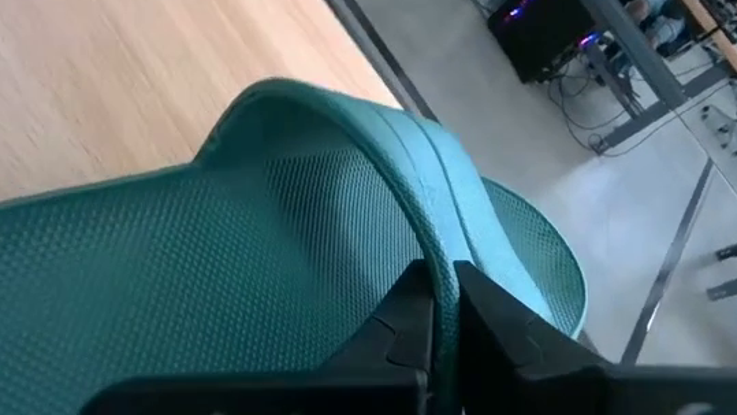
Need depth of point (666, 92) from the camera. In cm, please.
roughly 224.1 cm

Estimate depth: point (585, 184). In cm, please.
roughly 232.5 cm

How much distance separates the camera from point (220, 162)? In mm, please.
roughly 145 mm

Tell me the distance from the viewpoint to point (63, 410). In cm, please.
roughly 10.4 cm

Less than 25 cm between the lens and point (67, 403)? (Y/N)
Y

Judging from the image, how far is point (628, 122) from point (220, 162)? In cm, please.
roughly 286.1 cm

